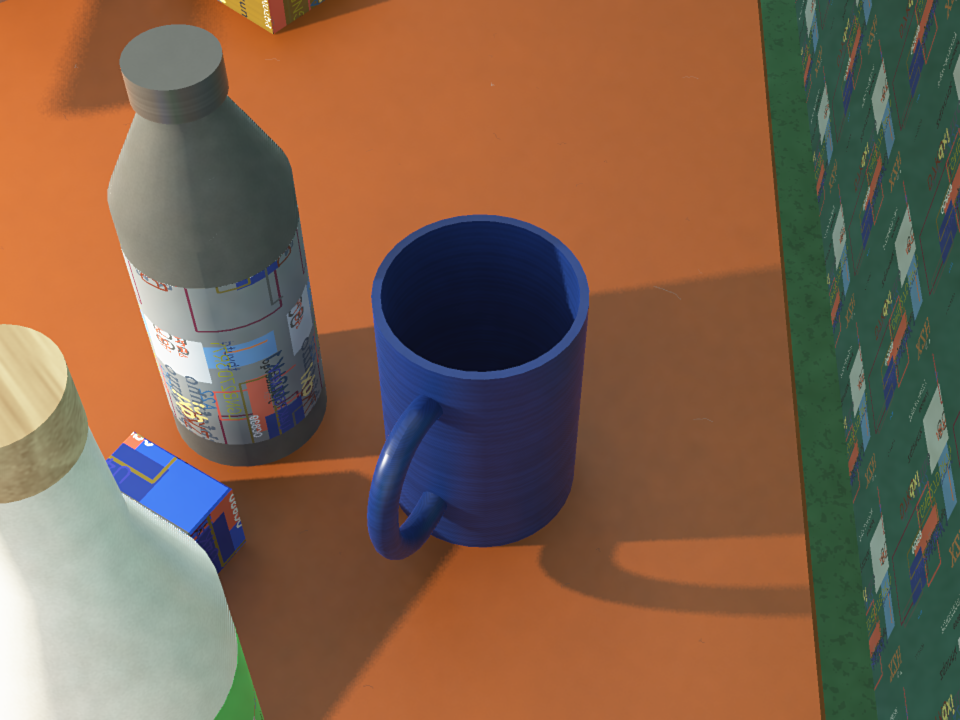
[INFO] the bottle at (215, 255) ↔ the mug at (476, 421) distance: 9.7 cm
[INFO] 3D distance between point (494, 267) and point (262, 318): 8.2 cm
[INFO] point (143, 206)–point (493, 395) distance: 12.3 cm
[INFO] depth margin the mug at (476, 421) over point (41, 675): 13.7 cm
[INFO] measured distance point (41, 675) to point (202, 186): 17.0 cm
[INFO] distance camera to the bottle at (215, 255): 42.7 cm
